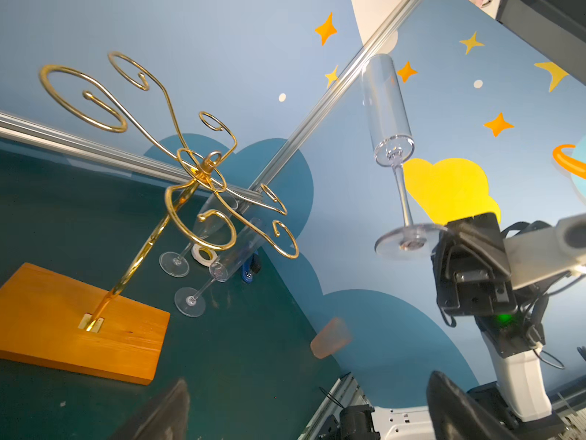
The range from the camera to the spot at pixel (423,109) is 75.1cm.
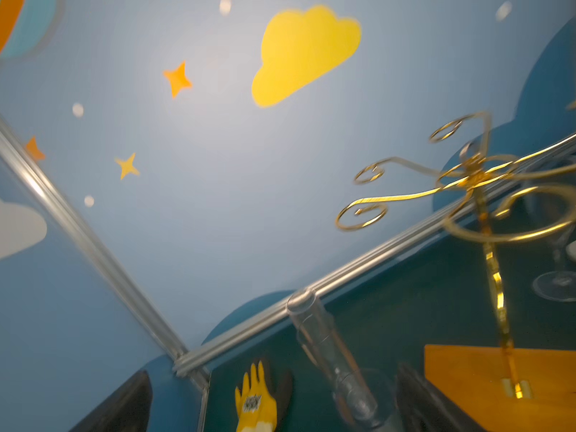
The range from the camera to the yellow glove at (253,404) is 45.4cm.
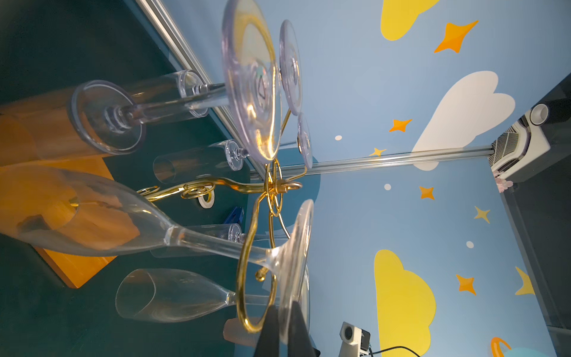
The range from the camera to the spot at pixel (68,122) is 12.2cm.
